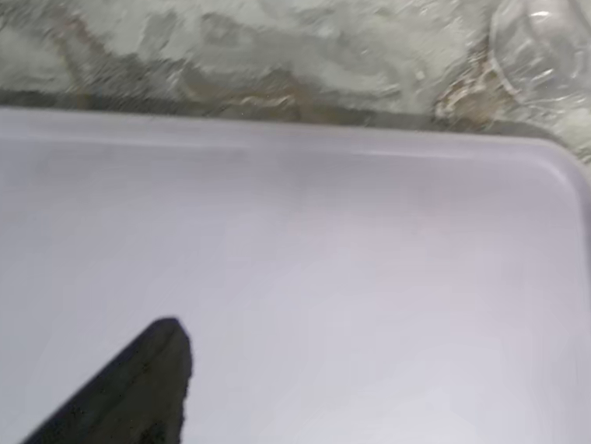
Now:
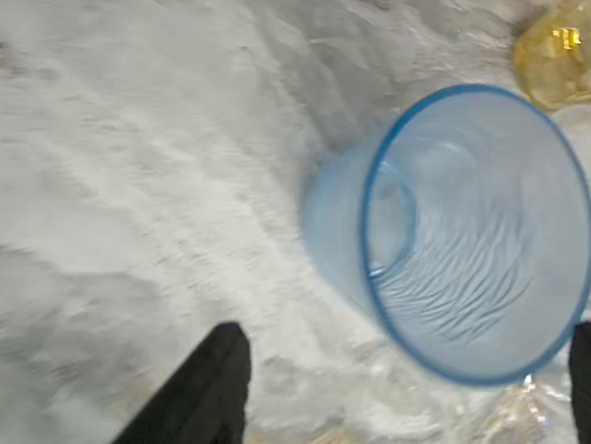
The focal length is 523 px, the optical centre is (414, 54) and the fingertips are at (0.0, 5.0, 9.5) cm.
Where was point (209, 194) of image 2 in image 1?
out of view
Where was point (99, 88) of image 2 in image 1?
out of view
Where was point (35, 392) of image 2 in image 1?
out of view
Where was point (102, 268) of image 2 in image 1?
out of view
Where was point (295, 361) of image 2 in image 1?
[234, 18]
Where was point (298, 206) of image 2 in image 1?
out of view
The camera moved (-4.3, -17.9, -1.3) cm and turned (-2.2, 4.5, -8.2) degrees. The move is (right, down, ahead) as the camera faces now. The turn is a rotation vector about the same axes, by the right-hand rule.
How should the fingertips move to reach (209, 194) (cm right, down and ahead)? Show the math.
Match in image 1: out of view, so can't triangulate
Depth: about 25.9 cm
Right of the camera: about -10.1 cm
Down from the camera: about 6.5 cm
Offset = (right, down, depth) - fingertips = (-10.1, 6.5, 25.9) - (0.0, 5.0, 9.5) = (-10.1, 1.5, 16.4) cm
Between the fingers? no
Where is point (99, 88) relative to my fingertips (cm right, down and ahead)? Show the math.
Match in image 1: out of view, so can't triangulate
Depth: about 25.1 cm
Right of the camera = (x - centre x) * depth / focal length = (99 - 414) * 25.1 / 523 = -15.1 cm
Down from the camera = (y - centre y) * depth / focal length = (88 - 54) * 25.1 / 523 = 1.6 cm
Offset = (right, down, depth) - fingertips = (-15.1, 1.6, 25.1) - (0.0, 5.0, 9.5) = (-15.1, -3.4, 15.6) cm
Between the fingers? no
